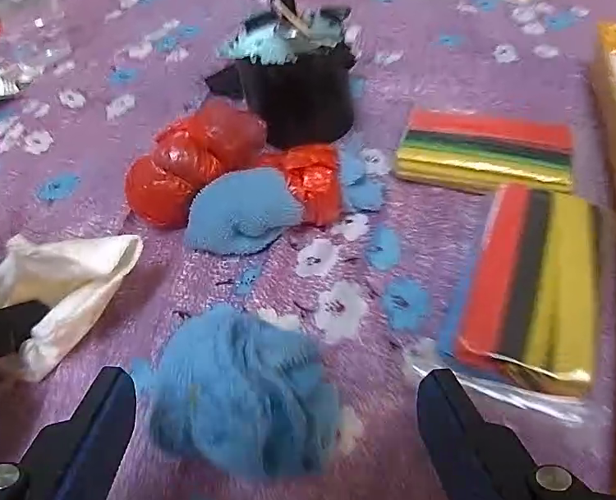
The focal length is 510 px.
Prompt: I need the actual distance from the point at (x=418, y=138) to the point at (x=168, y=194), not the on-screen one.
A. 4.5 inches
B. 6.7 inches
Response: A. 4.5 inches

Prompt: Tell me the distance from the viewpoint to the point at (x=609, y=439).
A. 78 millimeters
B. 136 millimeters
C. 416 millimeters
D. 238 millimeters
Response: B. 136 millimeters

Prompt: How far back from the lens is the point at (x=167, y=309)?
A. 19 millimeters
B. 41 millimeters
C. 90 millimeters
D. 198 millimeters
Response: D. 198 millimeters

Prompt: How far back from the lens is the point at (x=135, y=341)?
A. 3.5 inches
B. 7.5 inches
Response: B. 7.5 inches

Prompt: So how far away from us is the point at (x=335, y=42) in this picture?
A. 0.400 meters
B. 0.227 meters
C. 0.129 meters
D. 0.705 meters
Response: B. 0.227 meters

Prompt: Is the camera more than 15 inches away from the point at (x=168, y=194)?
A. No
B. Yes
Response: A. No

